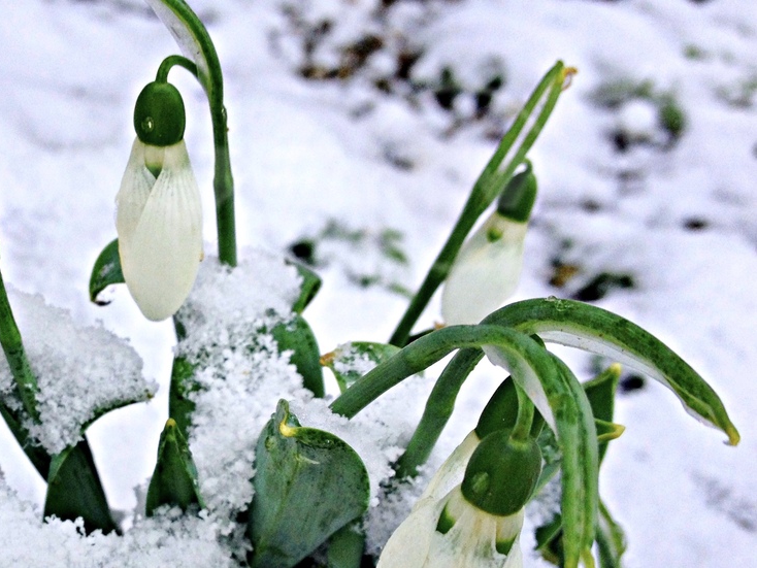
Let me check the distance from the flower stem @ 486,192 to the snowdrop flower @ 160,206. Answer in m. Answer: 0.047 m
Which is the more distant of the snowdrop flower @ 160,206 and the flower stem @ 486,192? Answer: the flower stem
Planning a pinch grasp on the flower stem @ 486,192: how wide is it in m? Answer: 0.003 m
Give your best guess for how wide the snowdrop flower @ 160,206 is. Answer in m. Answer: 0.009 m
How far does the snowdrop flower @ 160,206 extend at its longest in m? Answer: 0.026 m
